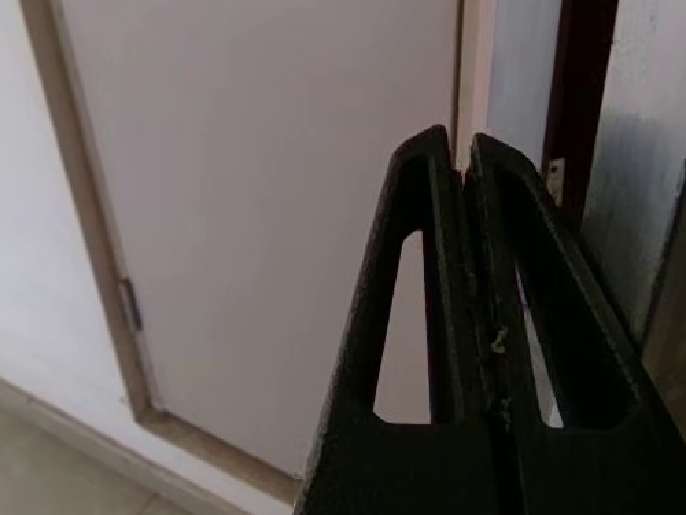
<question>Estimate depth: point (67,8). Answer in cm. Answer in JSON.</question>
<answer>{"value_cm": 101.9}</answer>
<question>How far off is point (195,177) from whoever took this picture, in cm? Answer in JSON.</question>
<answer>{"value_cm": 109.5}</answer>
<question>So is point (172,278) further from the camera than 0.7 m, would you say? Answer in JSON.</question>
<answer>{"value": true}</answer>
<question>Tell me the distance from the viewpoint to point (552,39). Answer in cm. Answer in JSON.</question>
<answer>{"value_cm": 46.7}</answer>
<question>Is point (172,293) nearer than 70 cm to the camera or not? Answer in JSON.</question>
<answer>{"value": false}</answer>
